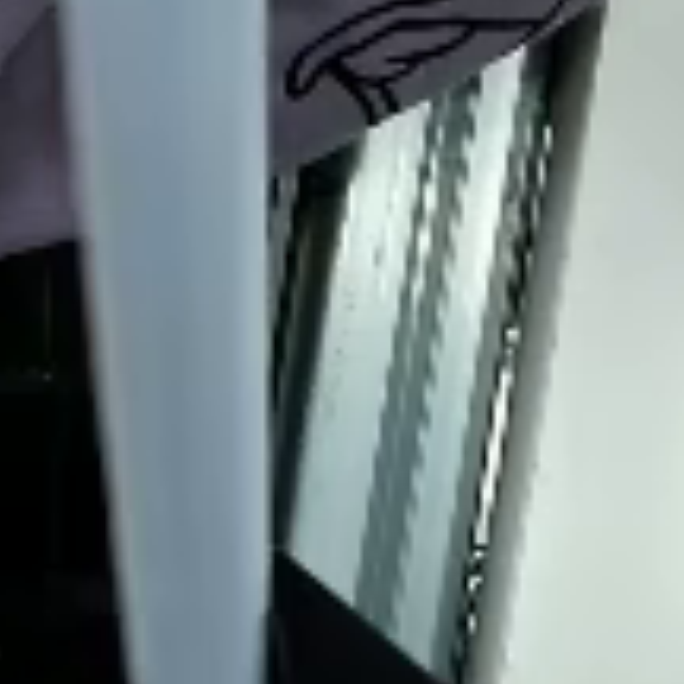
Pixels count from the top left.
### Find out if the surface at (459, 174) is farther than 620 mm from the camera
No

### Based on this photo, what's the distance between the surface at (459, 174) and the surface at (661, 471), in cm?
7.0 cm

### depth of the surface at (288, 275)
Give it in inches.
11.3 in

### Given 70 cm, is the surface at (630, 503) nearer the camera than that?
Yes

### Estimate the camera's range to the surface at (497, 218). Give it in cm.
29.4 cm

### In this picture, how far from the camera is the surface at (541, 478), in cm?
29.6 cm

